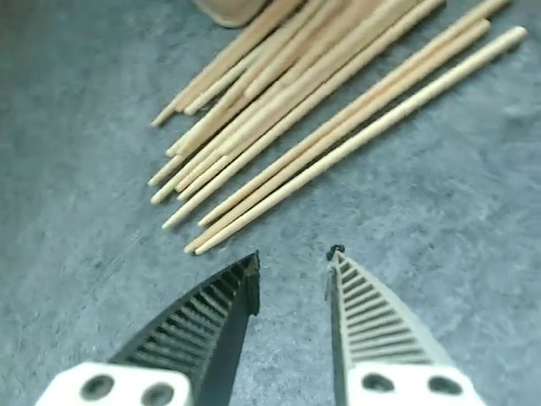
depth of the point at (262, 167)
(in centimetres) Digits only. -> 21.7
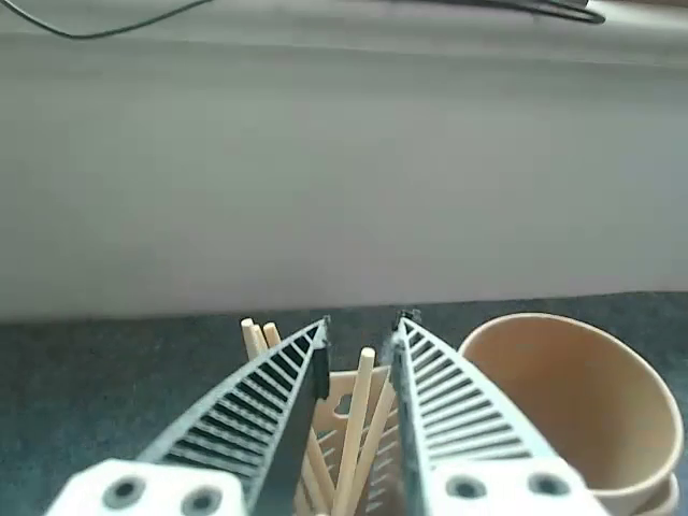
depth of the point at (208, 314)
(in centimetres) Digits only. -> 44.7
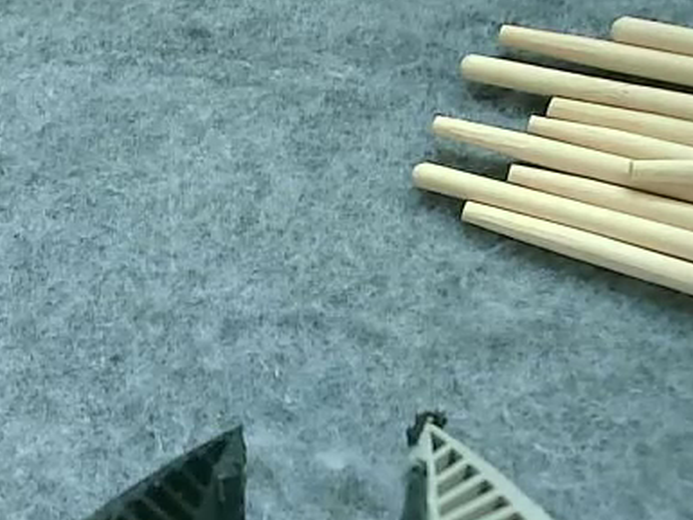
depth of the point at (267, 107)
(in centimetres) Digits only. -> 19.8
